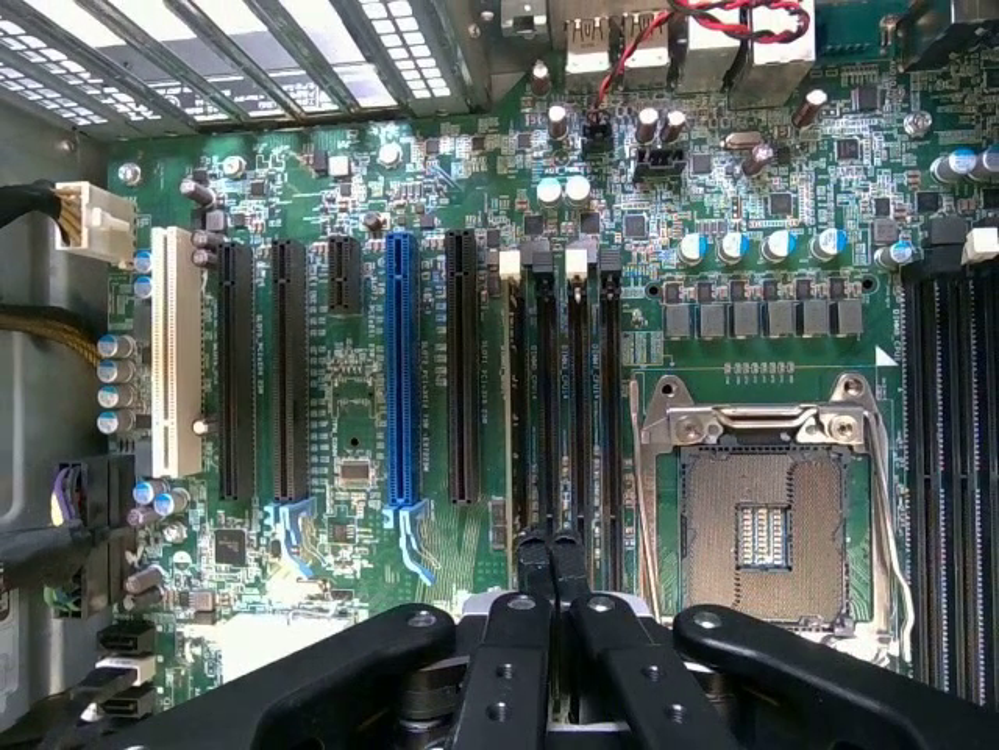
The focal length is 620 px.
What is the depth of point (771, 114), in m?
0.197
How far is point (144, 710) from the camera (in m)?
0.218
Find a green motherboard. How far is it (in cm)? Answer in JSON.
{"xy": [392, 188], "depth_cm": 21.4}
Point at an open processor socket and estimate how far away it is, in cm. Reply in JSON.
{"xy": [765, 524], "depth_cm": 19.4}
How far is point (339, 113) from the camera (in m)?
0.210
